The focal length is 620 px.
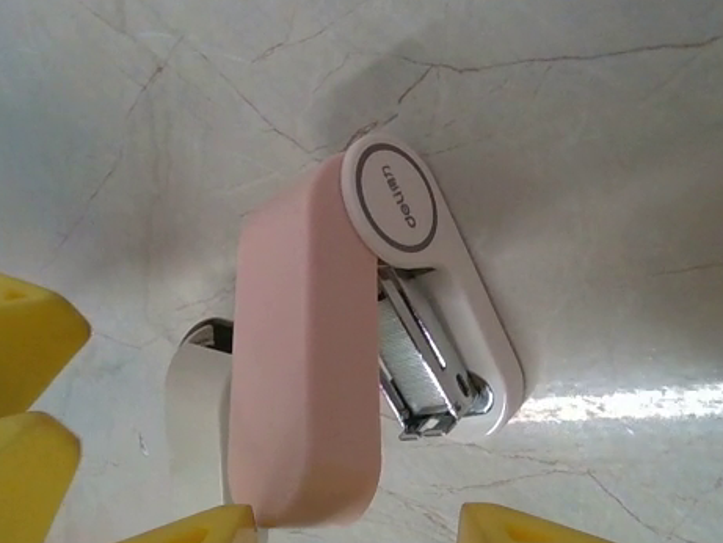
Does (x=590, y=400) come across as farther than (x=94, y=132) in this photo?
No

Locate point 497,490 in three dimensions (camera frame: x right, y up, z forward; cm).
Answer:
(3.2, -5.1, 14.2)

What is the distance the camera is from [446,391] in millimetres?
117

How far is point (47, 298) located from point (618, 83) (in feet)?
0.449

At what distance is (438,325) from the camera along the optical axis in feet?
0.394

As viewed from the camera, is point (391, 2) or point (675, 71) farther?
point (391, 2)

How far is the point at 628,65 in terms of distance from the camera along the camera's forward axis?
9.7 cm

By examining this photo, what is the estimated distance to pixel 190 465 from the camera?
15.6 centimetres

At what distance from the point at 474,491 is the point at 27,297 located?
0.122 meters

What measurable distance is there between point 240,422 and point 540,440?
66 mm

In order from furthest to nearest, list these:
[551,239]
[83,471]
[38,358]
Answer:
[83,471]
[38,358]
[551,239]

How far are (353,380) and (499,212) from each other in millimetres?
46

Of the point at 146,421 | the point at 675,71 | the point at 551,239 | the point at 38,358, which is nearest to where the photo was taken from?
the point at 675,71

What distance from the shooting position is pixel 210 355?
0.500ft

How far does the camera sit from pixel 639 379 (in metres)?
0.113

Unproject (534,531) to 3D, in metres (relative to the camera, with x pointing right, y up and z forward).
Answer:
(0.022, -0.034, 0.078)

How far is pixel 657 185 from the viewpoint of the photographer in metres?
0.100

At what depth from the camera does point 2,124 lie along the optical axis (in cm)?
23.0

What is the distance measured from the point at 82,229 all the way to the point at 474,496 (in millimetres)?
163

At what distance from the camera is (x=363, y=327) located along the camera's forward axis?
99 mm

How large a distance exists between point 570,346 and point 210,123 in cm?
10.3

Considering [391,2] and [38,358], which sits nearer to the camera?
[391,2]

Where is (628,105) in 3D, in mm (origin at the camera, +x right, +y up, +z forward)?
(42, 26, 99)
